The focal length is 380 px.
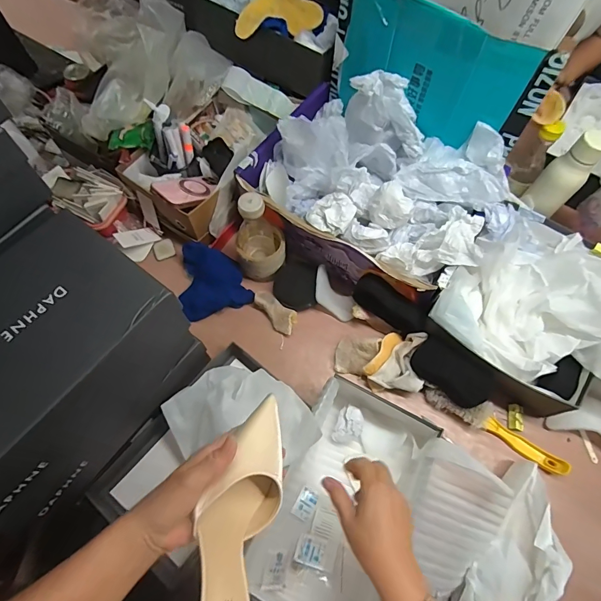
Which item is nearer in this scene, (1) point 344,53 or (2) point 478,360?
(2) point 478,360

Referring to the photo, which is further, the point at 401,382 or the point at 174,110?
the point at 174,110

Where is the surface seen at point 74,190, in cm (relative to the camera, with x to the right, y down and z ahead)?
(-44.0, -21.4, 75.4)

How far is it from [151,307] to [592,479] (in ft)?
2.327

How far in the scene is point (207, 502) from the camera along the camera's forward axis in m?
0.359

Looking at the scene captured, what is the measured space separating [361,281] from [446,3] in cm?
41.7

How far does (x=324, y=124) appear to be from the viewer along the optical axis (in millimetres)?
674

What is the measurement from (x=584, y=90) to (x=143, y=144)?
3.234 feet

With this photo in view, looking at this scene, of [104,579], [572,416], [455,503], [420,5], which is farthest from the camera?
[572,416]

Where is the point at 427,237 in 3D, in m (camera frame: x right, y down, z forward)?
(0.206, -0.103, 0.610)

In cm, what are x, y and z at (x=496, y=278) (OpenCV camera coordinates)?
(31.6, -3.6, 60.1)

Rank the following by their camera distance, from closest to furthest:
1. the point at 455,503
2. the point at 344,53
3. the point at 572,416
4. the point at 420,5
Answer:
the point at 455,503
the point at 420,5
the point at 572,416
the point at 344,53

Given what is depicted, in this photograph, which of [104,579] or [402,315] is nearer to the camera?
[104,579]

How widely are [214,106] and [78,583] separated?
0.851 meters

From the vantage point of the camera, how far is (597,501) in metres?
0.584

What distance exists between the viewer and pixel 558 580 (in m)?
0.472

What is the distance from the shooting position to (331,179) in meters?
0.629

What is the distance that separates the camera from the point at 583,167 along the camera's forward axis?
61.5 cm

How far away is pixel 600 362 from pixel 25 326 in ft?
2.484

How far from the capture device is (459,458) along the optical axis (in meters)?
0.499

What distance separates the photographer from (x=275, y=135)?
0.706 m

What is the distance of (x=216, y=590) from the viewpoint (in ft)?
1.067

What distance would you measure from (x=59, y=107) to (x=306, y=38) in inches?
19.54
